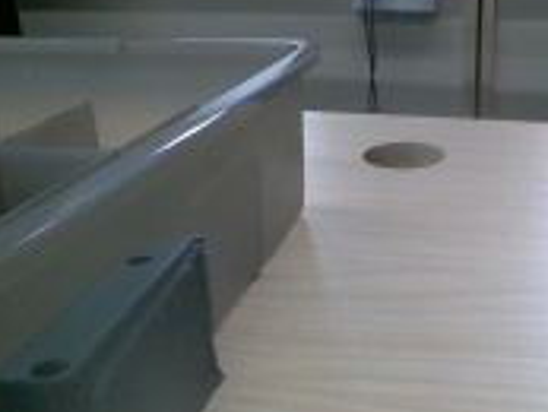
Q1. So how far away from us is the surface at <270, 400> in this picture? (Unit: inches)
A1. 8.3 inches

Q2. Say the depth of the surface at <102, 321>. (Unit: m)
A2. 0.078 metres

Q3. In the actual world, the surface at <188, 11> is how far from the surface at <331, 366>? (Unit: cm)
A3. 135.6 centimetres

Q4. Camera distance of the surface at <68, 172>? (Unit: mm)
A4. 301 millimetres

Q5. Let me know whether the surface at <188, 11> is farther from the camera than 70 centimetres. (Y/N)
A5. Y

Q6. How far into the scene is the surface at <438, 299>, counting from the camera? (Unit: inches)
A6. 10.0 inches

